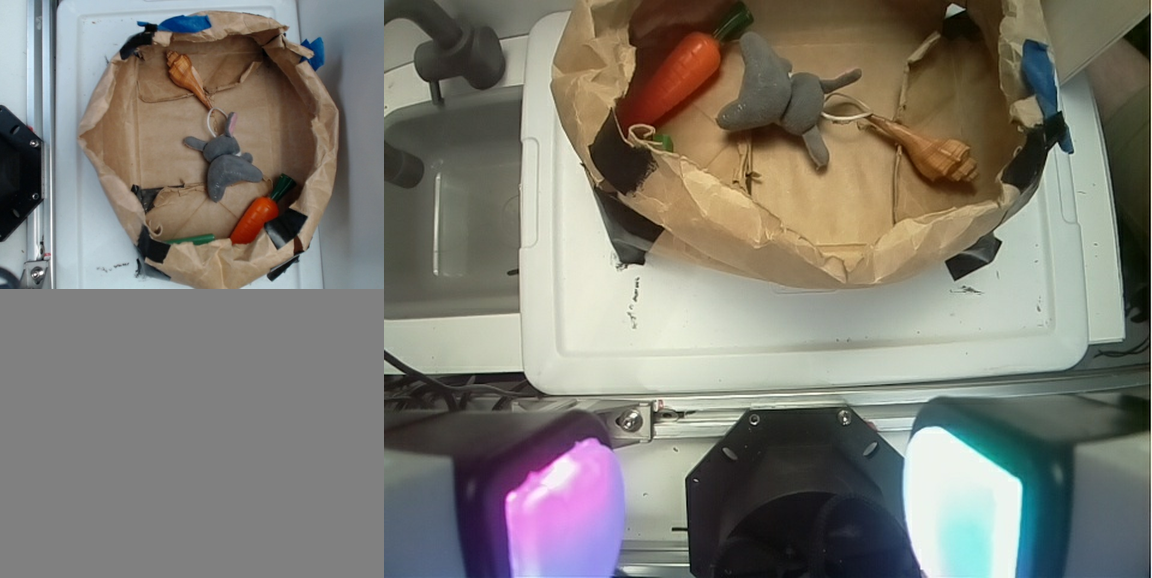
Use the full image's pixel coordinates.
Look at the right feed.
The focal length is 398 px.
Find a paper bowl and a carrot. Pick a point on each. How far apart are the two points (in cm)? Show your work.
Paper bowl: pixel (780, 234), depth ~ 15.5 cm
Carrot: pixel (674, 74), depth ~ 26.5 cm
Difference across the image ~ 14.2 cm
Depth difference = 26.5 - 15.5 = 11.0 cm
Straight-line distance = sqrt(difference across the image**2 + depth difference**2) = sqrt(14.2**2 + 11.0**2) = 18.0 cm
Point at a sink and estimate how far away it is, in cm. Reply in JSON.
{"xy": [450, 229], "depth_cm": 29.2}
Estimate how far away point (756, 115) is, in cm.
25.0
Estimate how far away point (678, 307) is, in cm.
27.7
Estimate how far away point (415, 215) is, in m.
0.293
